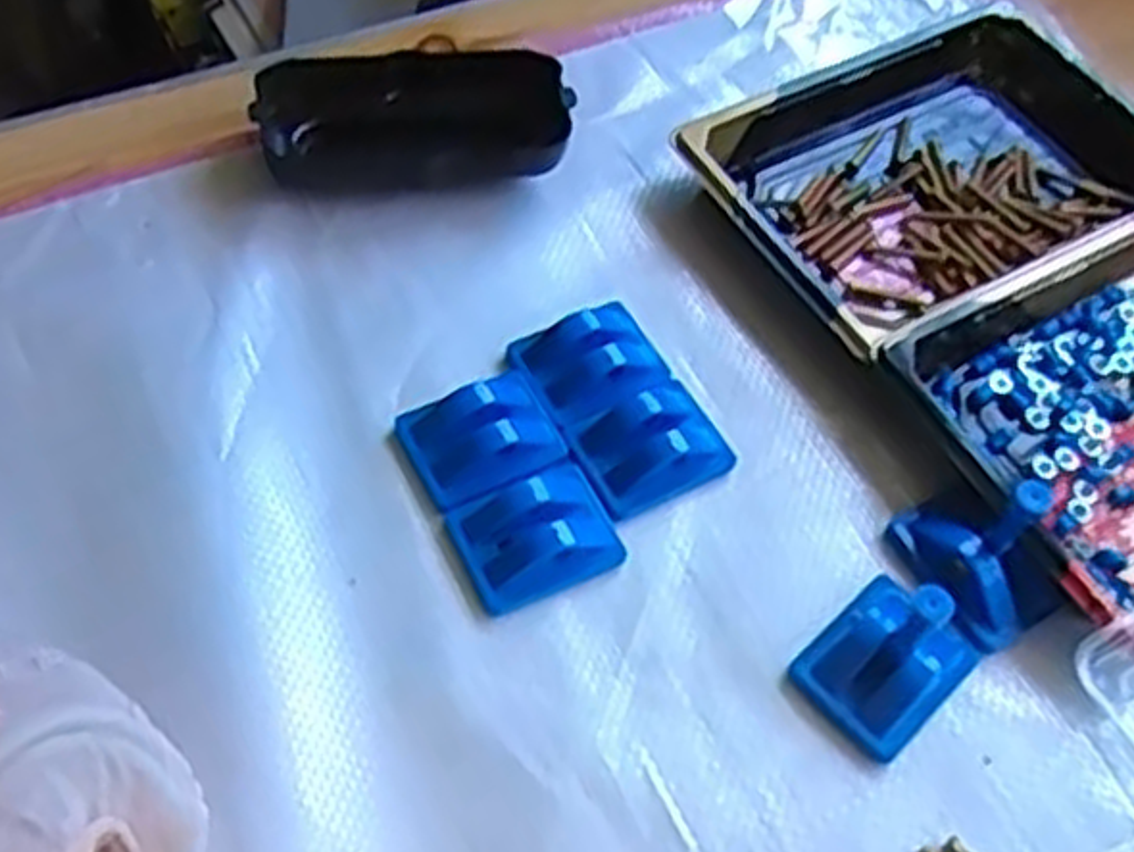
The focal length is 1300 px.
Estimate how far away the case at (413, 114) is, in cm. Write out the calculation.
Opposite edges: (254, 126), (575, 101)
True span ≈ 11.5 cm
Span in pixels = √((575 - 254)² + (126 - 101)²) = 322 px
Distance = focal length · true span / span in pixels = 1300 · 11.5 / 322 = 46.4 cm
